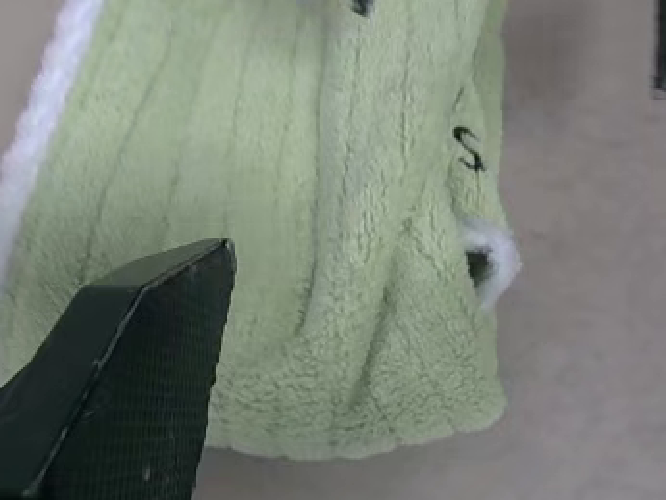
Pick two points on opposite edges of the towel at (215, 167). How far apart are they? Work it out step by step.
Actual span: about 12.9 cm
Opposite edges: (11, 145), (501, 199)
Span in the image = sqrt((501 - 11)^2 + (199 - 145)^2) = 493 px
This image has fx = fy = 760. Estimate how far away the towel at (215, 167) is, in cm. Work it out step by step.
Depth = focal length * actual span / span in the image = 760 * 12.9 / 493 = 19.9 cm
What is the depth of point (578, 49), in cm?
24.3
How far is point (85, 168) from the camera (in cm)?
19.3
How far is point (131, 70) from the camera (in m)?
0.210
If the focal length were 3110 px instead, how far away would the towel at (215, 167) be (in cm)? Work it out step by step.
Depth = focal length * actual span / span in the image = 3110 * 12.9 / 493 = 81.4 cm
